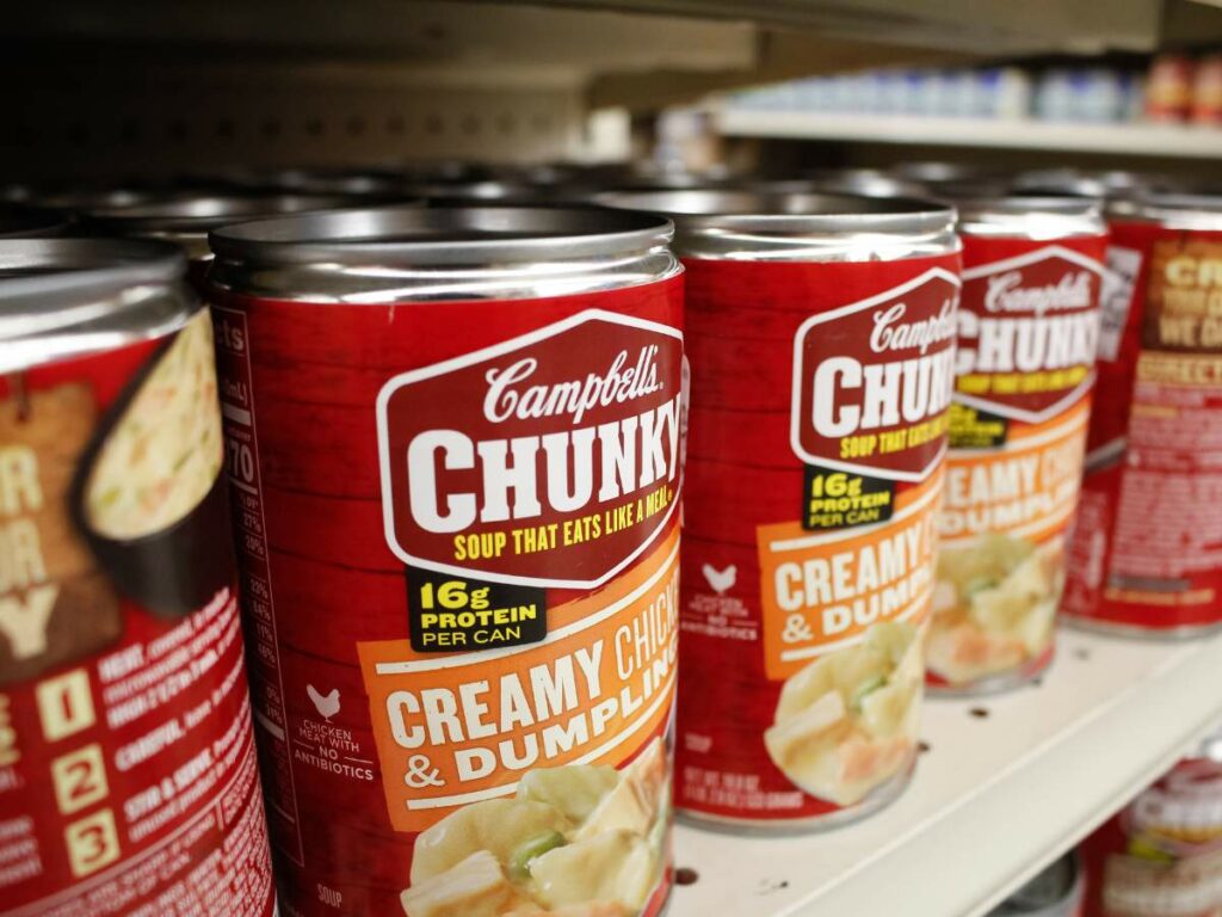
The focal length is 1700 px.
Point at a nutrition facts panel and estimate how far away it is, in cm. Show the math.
Pixel: (254, 577)
Edges: (220, 308), (298, 861)
Apparent span = sqrt((298 - 220)**2 + (861 - 308)**2) = 558 px
Real span ~ 9.1 cm
Distance = focal length * real span / apparent span = 1700 * 9.1 / 558 = 27.7 cm
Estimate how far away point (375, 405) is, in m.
0.26
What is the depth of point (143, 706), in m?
0.24
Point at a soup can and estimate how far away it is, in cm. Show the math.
Pixel: (806, 494)
Edges: (791, 826), (820, 196)
Apparent span = sqrt((820 - 791)**2 + (826 - 196)**2) = 631 px
Real span ~ 12.0 cm
Distance = focal length * real span / apparent span = 1700 * 12.0 / 631 = 32.3 cm
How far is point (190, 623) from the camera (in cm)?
24.5
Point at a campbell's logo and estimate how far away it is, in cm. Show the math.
Pixel: (537, 454)
Edges: (386, 515), (680, 393)
Apparent span = sqrt((680 - 386)**2 + (515 - 393)**2) = 318 px
Real span ~ 4.9 cm
Distance = focal length * real span / apparent span = 1700 * 4.9 / 318 = 26.2 cm
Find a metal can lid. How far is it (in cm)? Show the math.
Pixel: (440, 237)
Edges: (209, 240), (671, 229)
Apparent span = sqrt((671 - 209)**2 + (240 - 229)**2) = 462 px
Real span ~ 7.3 cm
Distance = focal length * real span / apparent span = 1700 * 7.3 / 462 = 26.9 cm
